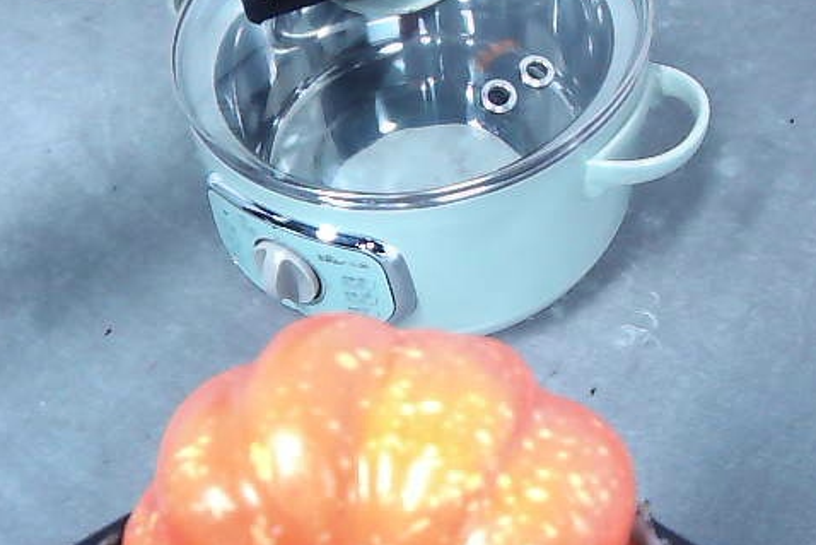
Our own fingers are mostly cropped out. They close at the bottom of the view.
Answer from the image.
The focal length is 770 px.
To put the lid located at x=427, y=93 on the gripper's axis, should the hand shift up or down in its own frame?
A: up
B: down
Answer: A
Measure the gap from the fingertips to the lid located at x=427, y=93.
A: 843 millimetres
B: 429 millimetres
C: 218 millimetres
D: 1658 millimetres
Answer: B
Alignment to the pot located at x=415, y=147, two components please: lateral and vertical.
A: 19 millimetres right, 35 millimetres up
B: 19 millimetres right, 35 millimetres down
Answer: A
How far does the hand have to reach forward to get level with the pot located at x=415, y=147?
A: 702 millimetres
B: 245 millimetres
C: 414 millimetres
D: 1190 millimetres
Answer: C
